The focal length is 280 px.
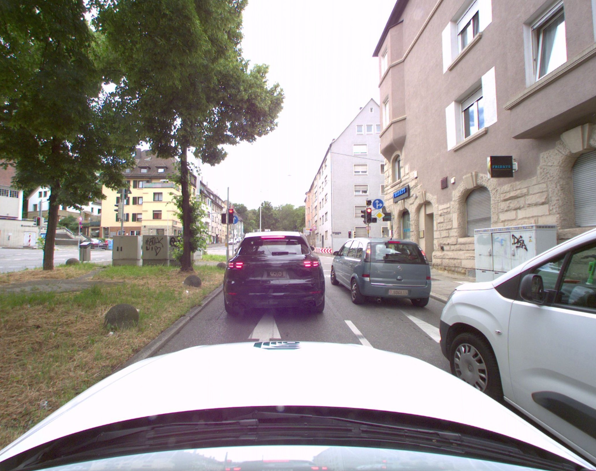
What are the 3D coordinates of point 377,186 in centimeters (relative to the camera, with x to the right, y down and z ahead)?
(1001, -622, 3715)

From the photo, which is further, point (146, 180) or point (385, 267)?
point (146, 180)

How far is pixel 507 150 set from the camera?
897 centimetres

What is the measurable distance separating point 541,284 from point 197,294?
20.0 ft

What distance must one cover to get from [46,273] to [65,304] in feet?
20.3

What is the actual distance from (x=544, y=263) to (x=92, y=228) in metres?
62.3

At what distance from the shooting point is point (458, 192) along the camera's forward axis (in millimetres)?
11308

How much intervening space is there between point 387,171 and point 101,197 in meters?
15.4

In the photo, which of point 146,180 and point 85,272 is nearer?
point 85,272

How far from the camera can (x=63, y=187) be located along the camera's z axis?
27.1ft

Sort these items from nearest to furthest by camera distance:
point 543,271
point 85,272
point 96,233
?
point 543,271
point 85,272
point 96,233

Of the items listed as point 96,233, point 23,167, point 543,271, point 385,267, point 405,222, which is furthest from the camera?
point 96,233

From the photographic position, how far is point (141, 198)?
48.5m

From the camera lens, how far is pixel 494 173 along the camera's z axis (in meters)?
8.68

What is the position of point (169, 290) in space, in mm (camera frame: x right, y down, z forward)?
(-3054, 1275, 6402)

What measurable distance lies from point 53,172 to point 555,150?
14202mm

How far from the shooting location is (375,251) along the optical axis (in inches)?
260

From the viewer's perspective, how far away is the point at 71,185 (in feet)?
27.4

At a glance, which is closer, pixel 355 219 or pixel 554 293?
pixel 554 293

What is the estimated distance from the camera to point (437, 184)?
1266 centimetres

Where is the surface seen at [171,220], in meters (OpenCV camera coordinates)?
(-21.21, -2.42, 45.18)

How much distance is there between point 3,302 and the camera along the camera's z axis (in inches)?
180

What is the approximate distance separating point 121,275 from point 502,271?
32.4 ft
